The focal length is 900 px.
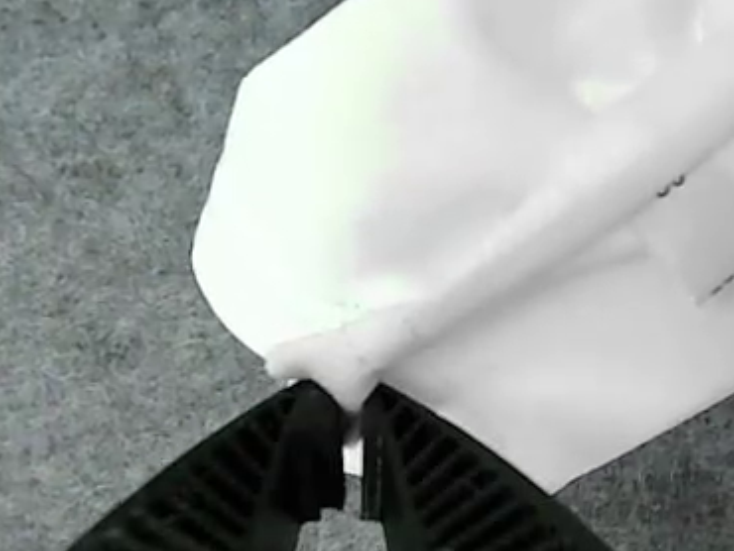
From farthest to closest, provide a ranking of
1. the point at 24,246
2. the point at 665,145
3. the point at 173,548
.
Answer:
the point at 24,246
the point at 665,145
the point at 173,548

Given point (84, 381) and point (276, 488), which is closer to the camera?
point (276, 488)

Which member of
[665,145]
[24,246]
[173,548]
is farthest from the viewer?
[24,246]

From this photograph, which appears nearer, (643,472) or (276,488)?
(276,488)

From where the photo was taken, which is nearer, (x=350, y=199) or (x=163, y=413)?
(x=350, y=199)

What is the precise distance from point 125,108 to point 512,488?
0.10 metres

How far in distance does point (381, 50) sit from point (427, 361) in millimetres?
52

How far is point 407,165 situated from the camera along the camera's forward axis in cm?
14.4

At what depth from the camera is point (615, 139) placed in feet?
0.46

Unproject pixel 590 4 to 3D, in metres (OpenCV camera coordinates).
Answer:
(0.035, -0.042, 0.140)

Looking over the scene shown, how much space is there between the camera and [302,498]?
0.389 ft

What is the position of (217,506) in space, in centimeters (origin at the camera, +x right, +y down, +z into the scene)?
(-1.7, 2.5, 10.0)

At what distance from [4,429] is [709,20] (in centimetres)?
14.7

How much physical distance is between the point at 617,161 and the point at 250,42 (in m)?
0.07

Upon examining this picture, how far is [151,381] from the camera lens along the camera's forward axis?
174 millimetres

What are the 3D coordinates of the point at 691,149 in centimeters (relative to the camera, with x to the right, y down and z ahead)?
(5.1, -2.0, 14.0)

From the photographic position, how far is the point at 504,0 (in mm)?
139

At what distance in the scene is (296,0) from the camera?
0.501 ft

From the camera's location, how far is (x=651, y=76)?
13.9 centimetres

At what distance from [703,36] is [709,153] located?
18 millimetres

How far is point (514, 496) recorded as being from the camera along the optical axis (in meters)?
0.10

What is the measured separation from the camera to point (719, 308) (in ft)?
0.50

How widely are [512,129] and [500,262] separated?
2.1 cm
